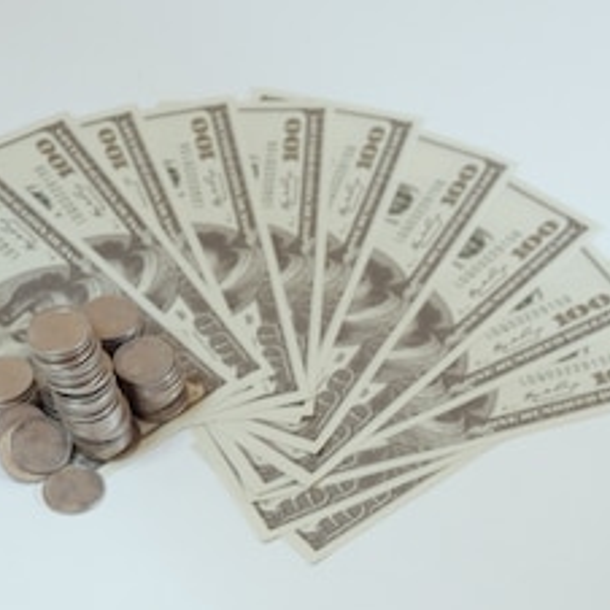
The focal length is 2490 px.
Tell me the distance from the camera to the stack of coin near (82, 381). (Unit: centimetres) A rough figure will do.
74 cm

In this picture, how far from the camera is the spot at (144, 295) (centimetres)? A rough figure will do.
80 cm

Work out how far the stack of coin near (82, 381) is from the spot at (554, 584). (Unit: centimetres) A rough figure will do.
15 cm

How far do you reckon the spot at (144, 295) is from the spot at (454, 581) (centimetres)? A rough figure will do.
15 cm

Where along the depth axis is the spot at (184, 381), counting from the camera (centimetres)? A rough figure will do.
78 cm

